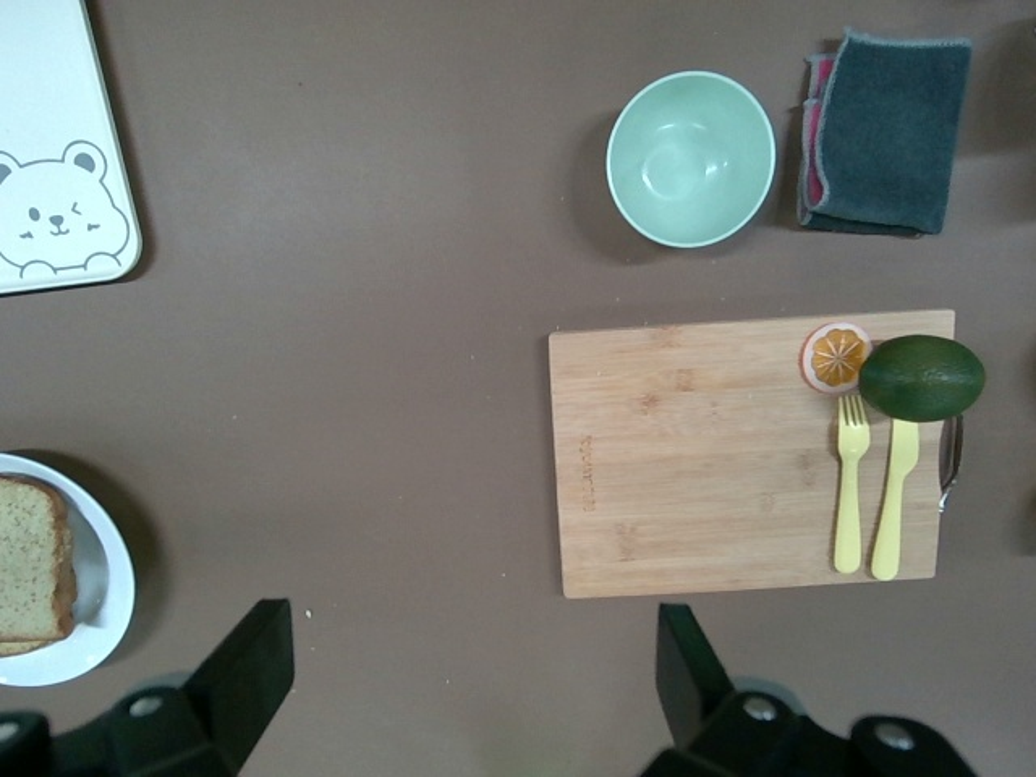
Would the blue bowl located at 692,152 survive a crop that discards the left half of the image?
yes
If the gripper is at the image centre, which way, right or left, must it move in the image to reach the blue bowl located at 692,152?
right
